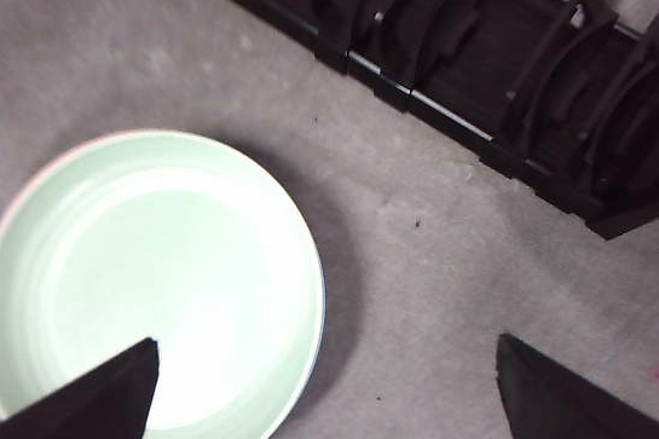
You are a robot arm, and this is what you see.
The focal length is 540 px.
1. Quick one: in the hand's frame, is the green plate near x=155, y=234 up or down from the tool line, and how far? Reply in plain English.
It's 6.0 cm down.
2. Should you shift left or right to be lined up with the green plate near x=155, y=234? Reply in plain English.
Left, no doubt.
